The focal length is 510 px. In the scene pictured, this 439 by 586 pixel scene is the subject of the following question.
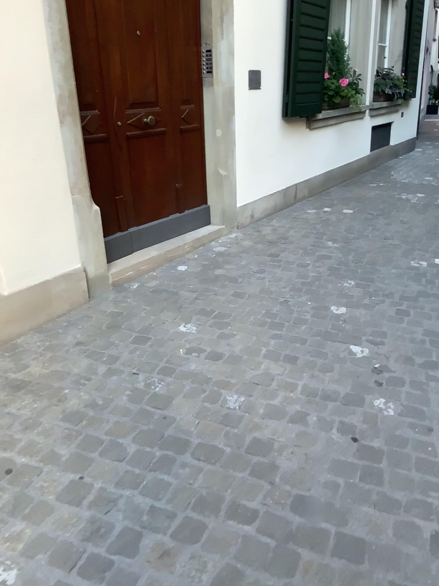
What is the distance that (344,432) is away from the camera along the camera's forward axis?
198cm

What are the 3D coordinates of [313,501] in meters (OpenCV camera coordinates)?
(0.30, 0.68, 1.65)

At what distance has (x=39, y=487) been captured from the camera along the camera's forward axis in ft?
5.61

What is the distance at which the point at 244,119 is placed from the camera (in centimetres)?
421

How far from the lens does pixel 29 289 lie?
269 centimetres

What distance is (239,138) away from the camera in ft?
13.7

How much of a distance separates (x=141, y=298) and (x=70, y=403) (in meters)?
1.07

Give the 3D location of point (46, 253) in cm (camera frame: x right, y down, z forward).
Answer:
(-95, -22, 277)

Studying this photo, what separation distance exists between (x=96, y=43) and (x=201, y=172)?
4.51ft

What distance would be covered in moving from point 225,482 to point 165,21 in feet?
10.2

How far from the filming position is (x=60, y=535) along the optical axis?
154cm

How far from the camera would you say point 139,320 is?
2833 millimetres

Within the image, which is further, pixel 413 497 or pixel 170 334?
pixel 170 334

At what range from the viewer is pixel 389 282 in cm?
335

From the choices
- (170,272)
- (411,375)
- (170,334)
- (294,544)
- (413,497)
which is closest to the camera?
(294,544)

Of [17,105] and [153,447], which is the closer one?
[153,447]

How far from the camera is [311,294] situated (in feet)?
10.4

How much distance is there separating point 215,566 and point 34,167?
6.79 ft

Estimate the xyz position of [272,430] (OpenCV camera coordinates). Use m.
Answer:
(0.21, 0.54, 1.99)

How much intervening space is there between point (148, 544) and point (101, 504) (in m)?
0.23

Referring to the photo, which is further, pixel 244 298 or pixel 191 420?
pixel 244 298

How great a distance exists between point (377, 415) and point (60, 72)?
2.32 metres

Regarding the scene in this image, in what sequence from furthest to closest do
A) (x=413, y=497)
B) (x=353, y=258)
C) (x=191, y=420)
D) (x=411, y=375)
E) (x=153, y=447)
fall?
(x=353, y=258) → (x=411, y=375) → (x=191, y=420) → (x=153, y=447) → (x=413, y=497)
